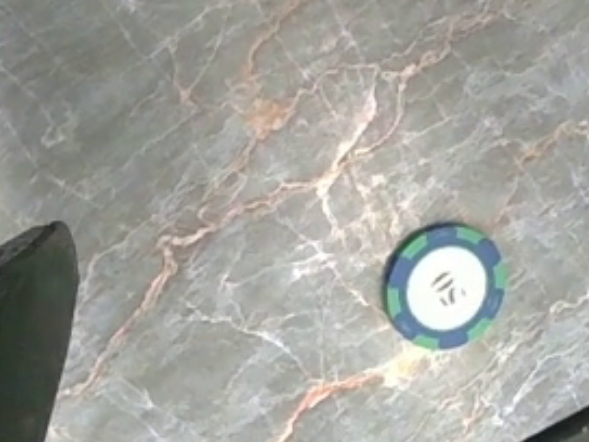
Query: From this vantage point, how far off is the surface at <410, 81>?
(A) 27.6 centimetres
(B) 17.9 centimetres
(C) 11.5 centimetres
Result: (A) 27.6 centimetres
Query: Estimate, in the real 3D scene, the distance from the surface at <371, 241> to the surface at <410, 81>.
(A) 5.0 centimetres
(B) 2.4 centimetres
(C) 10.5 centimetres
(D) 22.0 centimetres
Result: (A) 5.0 centimetres
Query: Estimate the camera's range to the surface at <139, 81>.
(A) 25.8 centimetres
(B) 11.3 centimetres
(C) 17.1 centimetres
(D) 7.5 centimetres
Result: (A) 25.8 centimetres
